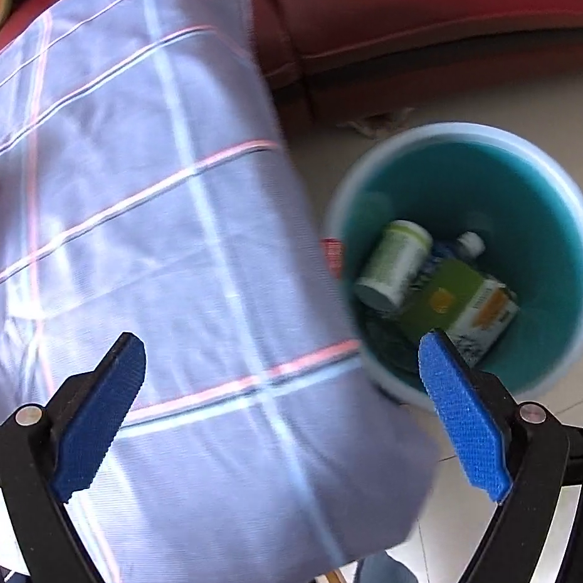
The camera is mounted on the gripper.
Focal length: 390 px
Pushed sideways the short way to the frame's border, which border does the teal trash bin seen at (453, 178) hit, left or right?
Right
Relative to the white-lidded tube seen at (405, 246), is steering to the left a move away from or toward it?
Away from
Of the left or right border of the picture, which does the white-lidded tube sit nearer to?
Right
